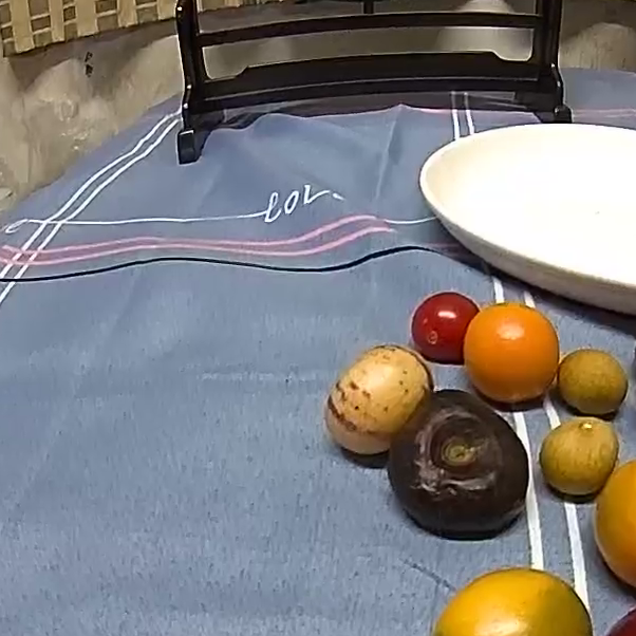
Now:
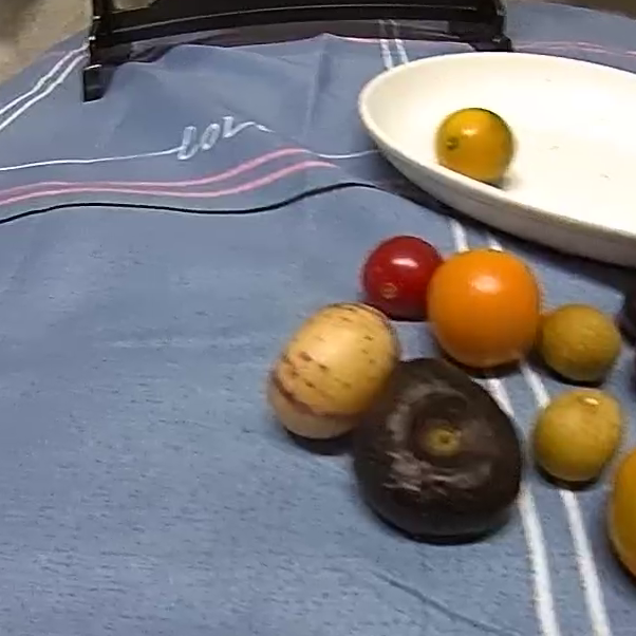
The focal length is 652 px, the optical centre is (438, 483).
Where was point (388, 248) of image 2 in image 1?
[433, 302]
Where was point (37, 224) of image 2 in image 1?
[138, 274]
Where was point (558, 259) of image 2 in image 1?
[584, 311]
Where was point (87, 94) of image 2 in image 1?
[182, 157]
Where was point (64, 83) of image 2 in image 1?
[161, 146]
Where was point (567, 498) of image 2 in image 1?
[570, 508]
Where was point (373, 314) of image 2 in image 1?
[411, 354]
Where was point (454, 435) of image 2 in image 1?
[469, 450]
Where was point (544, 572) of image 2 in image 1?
[540, 565]
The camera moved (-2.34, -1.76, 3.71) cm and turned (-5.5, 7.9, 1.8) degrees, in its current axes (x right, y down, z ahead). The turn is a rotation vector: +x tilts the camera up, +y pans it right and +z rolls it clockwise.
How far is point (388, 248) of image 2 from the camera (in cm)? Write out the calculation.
In image 1: (433, 302)
Lens distortion: too large to triangulate
Depth by eye ≈ 21.7 cm
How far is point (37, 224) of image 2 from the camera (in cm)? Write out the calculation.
In image 1: (138, 274)
Lens distortion: too large to triangulate
Depth by eye ≈ 25.2 cm
